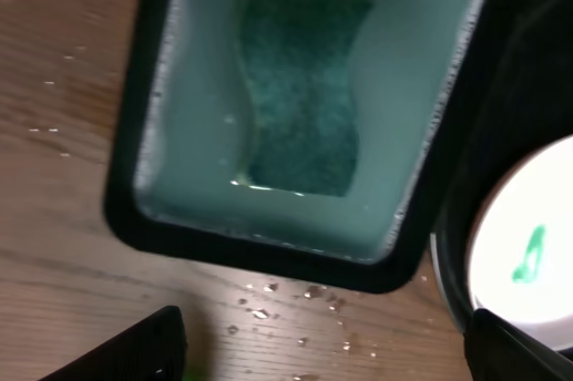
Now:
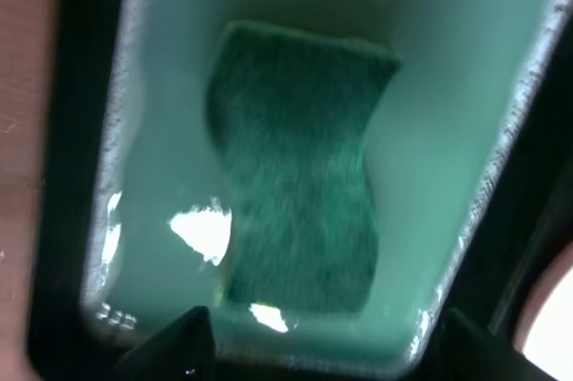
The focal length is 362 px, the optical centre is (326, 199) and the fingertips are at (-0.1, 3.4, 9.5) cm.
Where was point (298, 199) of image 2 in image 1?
[302, 100]
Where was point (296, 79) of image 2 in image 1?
[303, 9]
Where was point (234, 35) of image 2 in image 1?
out of view
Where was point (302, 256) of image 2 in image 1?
[303, 142]
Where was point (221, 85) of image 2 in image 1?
[250, 13]
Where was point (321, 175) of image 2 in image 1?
[319, 83]
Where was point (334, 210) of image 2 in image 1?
[327, 111]
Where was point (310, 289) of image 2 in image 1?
[310, 167]
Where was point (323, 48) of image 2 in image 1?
out of view
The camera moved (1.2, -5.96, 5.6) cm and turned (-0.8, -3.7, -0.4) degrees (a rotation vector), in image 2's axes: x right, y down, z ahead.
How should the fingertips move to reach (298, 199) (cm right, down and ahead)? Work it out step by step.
Same point in image 1: (302, 100)
Lens distortion: small
With the camera's turn undone = (302, 100) rotated by (0.8, 3.7, 0.4) degrees = (326, 95)
Shift in y = 95 − 199 = -104 px
Pixels from centre = 95 − 199 = -104 px
Depth = (focal length × move down − pixels from centre × move ahead) / shift = (362 × (-5.96) − (-104) × 5.6) / (-104) = (-2157.52 − (-582.4)) / (-104) = -1575.12 / (-104) = 15.1 cm
Right of the camera = (x − centre x) × depth / focal length = (298 − 326) × 15.1 / 362 = -1.2 cm
Down from the camera = (y − centre y) × depth / focal length = (199 − 199) × 15.1 / 362 = 0.0 cm
Offset = (right, down, depth) − fingertips = (-1.2, 0.0, 15.1) − (-0.1, 3.4, 9.5) = (-1.1, -3.4, 5.6) cm
Between the fingers? no
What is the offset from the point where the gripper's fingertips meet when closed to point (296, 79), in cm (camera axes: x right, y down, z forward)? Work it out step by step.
Same point in image 1: (303, 9)
Lens distortion: small
With the camera's turn undone = (303, 9) rotated by (0.8, 3.7, 0.4) degrees = (328, 3)
Shift in y = 3 − 79 = -76 px
Pixels from centre = 3 − 199 = -196 px
Depth = (focal length × move down − pixels from centre × move ahead) / shift = (362 × (-5.96) − (-196) × 5.6) / (-76) = (-2157.52 − (-1097.6)) / (-76) = -1059.92 / (-76) = 13.9 cm
Right of the camera = (x − centre x) × depth / focal length = (296 − 326) × 13.9 / 362 = -1.2 cm
Down from the camera = (y − centre y) × depth / focal length = (79 − 199) × 13.9 / 362 = -4.6 cm
Offset = (right, down, depth) − fingertips = (-1.2, -4.6, 13.9) − (-0.1, 3.4, 9.5) = (-1.1, -8.0, 4.4) cm
Between the fingers? no
